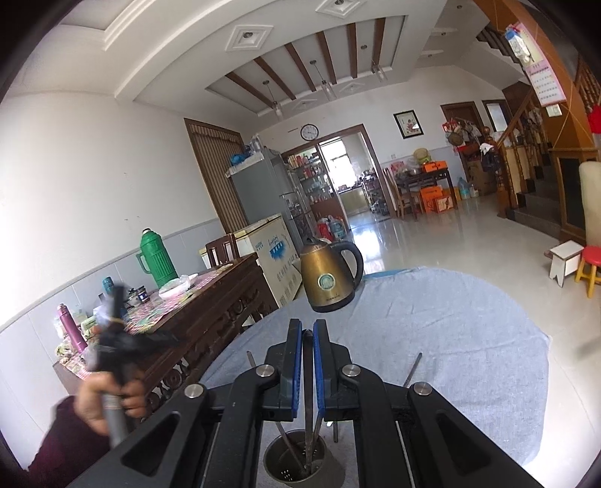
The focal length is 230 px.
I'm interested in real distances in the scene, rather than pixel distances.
Q: Estimate the distance that separates the point at 449,160 and the point at 339,373.
A: 5.06 meters
Q: Estimate the distance that separates the point at 379,343 and the point at 224,369.
A: 0.44 meters
Q: Estimate the distance that separates the point at 233,88 and the point at 188,140.
A: 0.98 meters
Q: the point at 224,369 further than 1 meter from cam
A: No
